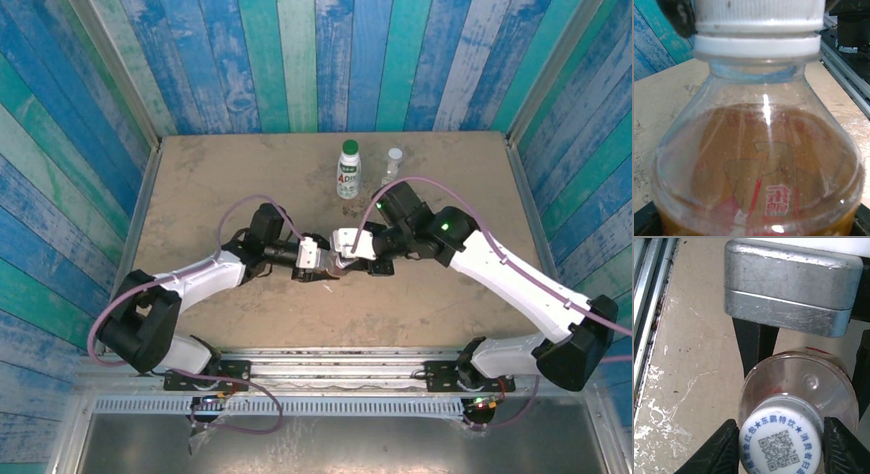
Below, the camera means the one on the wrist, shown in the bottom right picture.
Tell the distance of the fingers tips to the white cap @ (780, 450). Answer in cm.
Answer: approx 1.2 cm
